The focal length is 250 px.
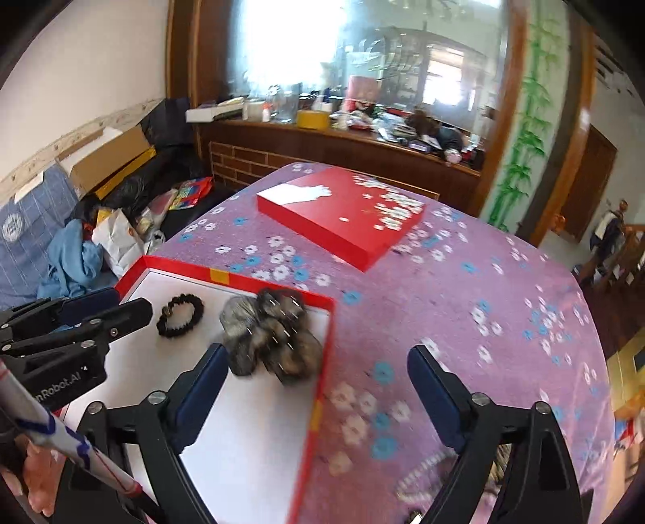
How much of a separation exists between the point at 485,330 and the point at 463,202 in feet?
1.698

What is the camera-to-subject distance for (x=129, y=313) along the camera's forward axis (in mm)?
118

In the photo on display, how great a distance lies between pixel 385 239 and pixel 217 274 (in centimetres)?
23.5

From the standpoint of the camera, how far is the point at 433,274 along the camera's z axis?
354mm

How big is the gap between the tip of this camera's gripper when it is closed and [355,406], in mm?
122

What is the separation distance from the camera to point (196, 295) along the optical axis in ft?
0.888

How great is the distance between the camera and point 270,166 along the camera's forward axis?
841 millimetres

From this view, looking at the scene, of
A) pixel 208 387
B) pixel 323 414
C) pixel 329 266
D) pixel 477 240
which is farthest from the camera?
pixel 477 240

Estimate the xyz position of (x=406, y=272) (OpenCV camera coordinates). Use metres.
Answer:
(0.130, -0.009, 0.351)

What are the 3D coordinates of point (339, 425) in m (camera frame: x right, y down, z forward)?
(0.019, 0.133, 0.196)

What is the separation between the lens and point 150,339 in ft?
0.720

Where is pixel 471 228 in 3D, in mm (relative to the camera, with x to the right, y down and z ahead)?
(351, -114, 479)

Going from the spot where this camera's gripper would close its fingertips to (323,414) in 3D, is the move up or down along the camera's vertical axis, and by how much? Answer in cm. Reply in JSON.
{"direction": "down", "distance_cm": 8.8}

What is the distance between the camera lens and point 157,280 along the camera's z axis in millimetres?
279

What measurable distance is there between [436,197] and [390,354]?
1.965 ft

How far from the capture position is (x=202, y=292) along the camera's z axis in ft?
0.900

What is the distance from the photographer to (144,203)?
0.766 m

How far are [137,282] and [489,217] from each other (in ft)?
3.377

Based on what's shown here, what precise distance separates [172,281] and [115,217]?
64.1cm

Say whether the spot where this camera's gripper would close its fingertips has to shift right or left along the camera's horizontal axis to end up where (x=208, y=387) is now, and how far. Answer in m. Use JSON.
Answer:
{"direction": "left", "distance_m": 0.046}

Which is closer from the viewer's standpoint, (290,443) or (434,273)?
(290,443)

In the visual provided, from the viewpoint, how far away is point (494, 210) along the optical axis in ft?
2.356

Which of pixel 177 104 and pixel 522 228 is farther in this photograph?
pixel 177 104

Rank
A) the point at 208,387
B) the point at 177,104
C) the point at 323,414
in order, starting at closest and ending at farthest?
the point at 208,387 → the point at 323,414 → the point at 177,104

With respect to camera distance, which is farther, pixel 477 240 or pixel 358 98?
pixel 358 98

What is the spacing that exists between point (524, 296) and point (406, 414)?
0.340 metres

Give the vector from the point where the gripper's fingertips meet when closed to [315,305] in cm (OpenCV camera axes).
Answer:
(-0.5, -0.6, 14.6)
